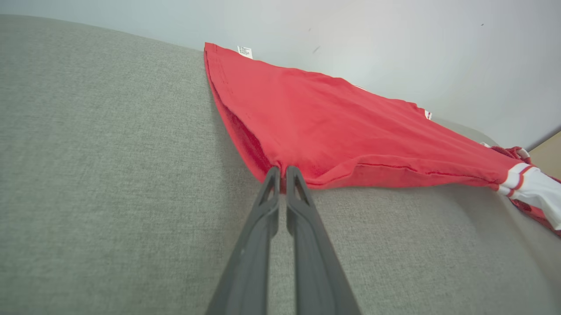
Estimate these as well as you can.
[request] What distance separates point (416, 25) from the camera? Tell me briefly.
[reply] Point (416, 25) is at a depth of 47.2 centimeters.
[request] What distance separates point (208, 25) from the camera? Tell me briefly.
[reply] Point (208, 25) is at a depth of 40.8 centimeters.
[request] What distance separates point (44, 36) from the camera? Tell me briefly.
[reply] Point (44, 36) is at a depth of 20.3 centimeters.
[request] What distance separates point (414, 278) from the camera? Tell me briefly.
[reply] Point (414, 278) is at a depth of 15.6 centimeters.
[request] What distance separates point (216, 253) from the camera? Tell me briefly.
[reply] Point (216, 253) is at a depth of 12.1 centimeters.
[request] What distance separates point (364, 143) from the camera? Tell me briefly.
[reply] Point (364, 143) is at a depth of 22.7 centimeters.
